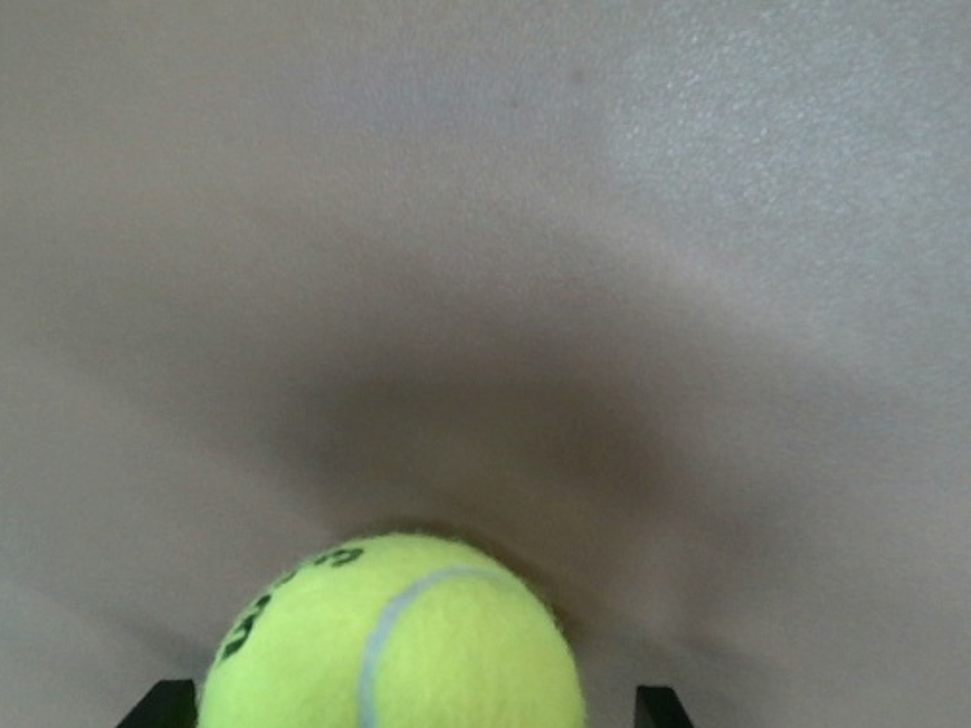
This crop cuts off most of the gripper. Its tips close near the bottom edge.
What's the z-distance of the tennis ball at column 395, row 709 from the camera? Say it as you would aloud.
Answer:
Eleven centimetres
